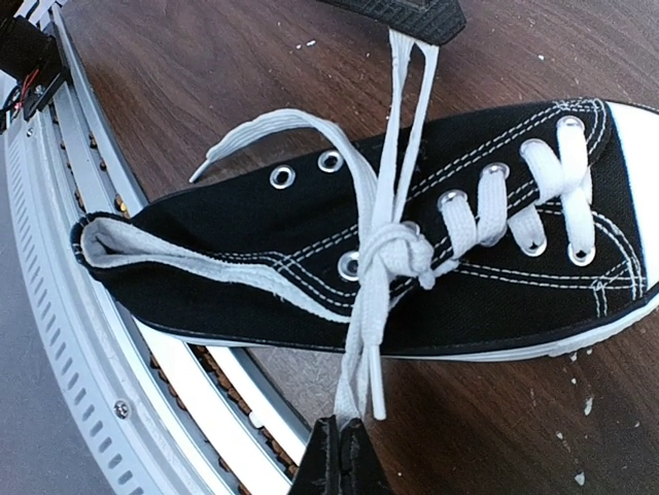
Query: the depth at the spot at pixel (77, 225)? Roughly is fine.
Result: 96 millimeters
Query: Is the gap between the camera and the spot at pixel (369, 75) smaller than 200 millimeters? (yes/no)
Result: yes
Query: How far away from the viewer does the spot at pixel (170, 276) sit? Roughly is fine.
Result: 117 millimeters
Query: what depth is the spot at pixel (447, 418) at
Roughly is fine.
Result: 119 millimeters
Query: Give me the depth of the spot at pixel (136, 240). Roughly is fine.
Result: 107 millimeters
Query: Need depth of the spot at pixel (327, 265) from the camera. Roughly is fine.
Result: 101 millimeters
